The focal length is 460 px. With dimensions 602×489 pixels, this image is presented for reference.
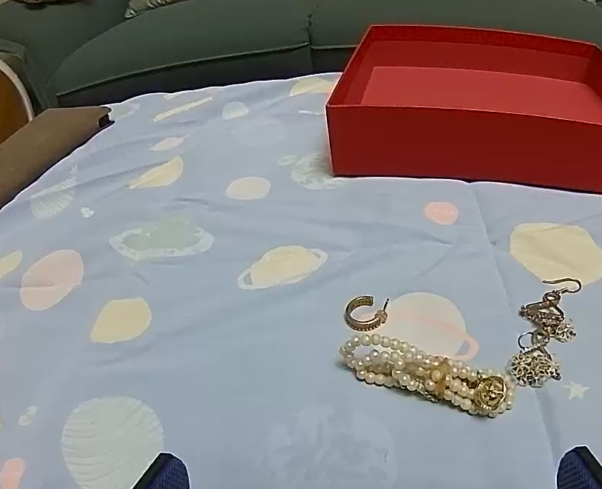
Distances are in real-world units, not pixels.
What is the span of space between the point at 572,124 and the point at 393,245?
0.132 meters

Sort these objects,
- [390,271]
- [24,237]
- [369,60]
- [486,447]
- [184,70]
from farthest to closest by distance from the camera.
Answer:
[184,70] → [369,60] → [24,237] → [390,271] → [486,447]

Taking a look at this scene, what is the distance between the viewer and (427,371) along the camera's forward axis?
162mm

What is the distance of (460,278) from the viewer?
0.212 m

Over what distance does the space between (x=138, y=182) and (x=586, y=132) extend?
1.028 ft

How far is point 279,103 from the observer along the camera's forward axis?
41.1cm

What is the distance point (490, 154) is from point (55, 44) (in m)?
1.279

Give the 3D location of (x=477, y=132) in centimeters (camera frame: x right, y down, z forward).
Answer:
(10.1, -7.0, 25.4)

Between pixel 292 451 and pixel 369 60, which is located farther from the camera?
pixel 369 60

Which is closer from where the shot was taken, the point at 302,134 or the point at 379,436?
the point at 379,436

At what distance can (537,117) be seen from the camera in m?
0.237

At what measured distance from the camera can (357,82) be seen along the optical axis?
1.216ft

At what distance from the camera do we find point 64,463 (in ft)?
0.539

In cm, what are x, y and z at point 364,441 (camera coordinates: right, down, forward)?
(2.2, 7.2, 15.6)

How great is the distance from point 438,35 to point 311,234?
0.307m

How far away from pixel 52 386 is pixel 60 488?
0.058 m

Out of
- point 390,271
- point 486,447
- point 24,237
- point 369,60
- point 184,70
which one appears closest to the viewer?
point 486,447

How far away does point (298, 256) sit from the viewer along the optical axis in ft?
0.798

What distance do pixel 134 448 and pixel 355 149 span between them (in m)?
0.209

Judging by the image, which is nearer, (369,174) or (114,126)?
(369,174)

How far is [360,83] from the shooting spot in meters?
0.388

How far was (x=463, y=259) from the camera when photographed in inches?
8.77

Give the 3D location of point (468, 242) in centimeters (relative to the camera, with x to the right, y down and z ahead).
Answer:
(8.8, -0.3, 23.2)
